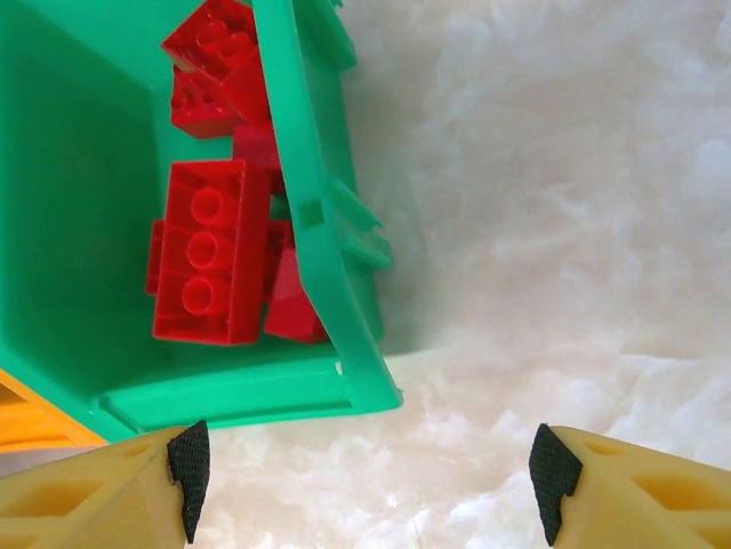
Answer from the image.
Now determine: the point at (x=588, y=189) or the green bin at (x=308, y=195), which is farther from the camera?
point at (x=588, y=189)

Tell me how far it is between the green bin at (x=308, y=195) and the point at (x=588, y=189). In cm, please.
11.0

For this photo, is the point at (x=554, y=34) or the point at (x=17, y=370) closer to the camera?
point at (x=17, y=370)

If I'm looking through this camera, how far away is the point at (x=152, y=378)? In cm, please.
17.6

depth from camera for the point at (x=428, y=386)
In cm, please.
17.6

What's the distance from my viewpoint to the point at (x=190, y=42)? In cm, please.
17.1

What's the distance between the point at (x=554, y=34) and the point at (x=152, y=378)? In cm, please.
20.7

Let me check the distance from the point at (x=17, y=370) to the point at (x=428, y=386). In cm, please.
14.2

